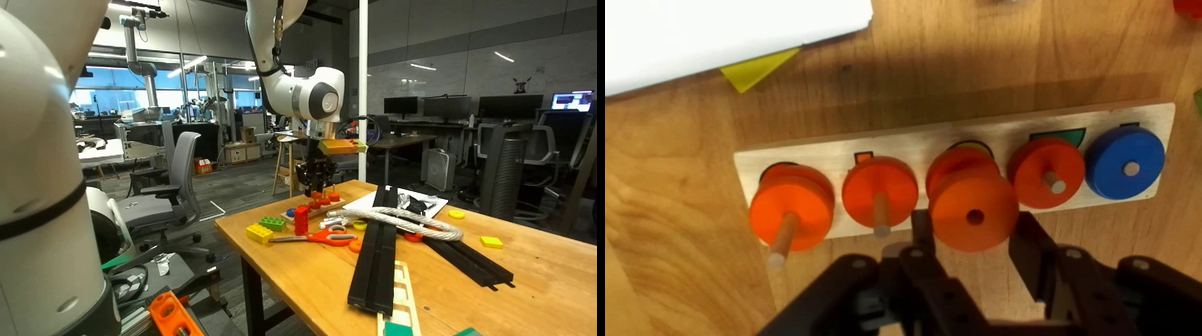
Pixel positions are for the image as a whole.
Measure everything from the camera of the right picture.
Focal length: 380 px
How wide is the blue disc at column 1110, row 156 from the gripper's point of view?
approx. 1.4 inches
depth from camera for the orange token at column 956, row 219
approx. 6.3 inches
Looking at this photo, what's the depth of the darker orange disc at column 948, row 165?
approx. 6.9 inches
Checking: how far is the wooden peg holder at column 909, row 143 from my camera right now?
approx. 7.1 inches
